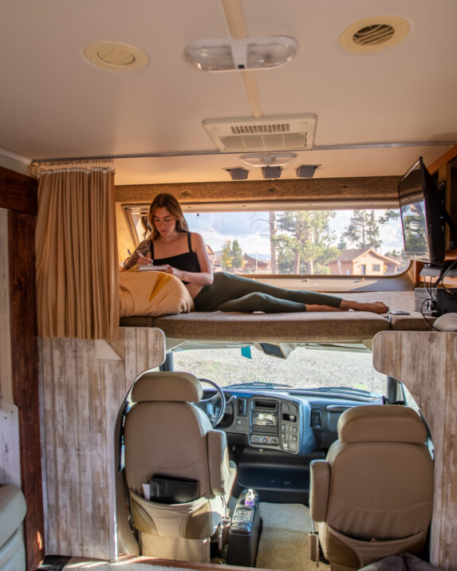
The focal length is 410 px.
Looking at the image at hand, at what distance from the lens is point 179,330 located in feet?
7.89

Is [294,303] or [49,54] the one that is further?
[294,303]

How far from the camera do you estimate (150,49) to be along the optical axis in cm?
138

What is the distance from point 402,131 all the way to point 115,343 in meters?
2.03

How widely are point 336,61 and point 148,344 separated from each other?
67.3 inches

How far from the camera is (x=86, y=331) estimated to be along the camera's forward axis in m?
2.40

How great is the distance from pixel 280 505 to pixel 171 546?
1.40 meters

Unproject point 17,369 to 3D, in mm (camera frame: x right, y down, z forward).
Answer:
(-1282, 515, 2455)

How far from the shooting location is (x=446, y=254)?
2502mm

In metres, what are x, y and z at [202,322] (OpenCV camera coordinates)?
(-0.15, 0.22, 2.36)

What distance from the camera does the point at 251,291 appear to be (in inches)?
113

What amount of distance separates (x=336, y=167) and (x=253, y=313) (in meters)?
1.27

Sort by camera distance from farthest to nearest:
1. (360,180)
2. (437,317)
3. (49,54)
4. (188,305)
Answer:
1. (360,180)
2. (188,305)
3. (437,317)
4. (49,54)

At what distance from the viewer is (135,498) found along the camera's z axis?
2.57m

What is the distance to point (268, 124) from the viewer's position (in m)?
2.10

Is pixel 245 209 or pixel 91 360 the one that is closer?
pixel 91 360

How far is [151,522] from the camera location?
8.43 ft

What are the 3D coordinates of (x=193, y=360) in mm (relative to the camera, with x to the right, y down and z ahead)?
(-354, 770, 4070)

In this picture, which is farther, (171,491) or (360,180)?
(360,180)

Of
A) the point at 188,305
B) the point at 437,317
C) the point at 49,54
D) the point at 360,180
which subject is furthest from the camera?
the point at 360,180

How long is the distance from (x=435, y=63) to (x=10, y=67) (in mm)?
1506

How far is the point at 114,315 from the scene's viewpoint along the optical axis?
2374 millimetres

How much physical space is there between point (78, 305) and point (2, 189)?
76 centimetres
